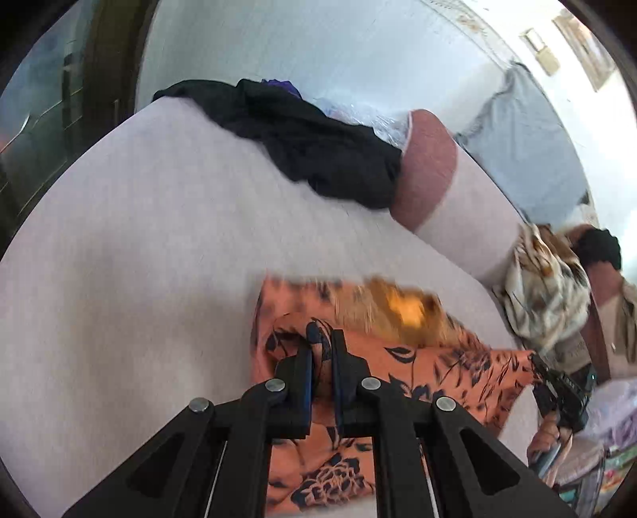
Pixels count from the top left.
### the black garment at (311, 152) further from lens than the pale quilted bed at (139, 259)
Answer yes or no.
yes

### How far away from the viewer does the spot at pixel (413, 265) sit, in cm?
40.8 centimeters

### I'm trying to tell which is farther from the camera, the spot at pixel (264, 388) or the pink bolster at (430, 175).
the pink bolster at (430, 175)

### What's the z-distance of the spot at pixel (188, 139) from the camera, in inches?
11.2 inches

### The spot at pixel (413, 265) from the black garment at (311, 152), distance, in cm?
25.7 centimeters

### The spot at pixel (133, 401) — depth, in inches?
5.0 inches

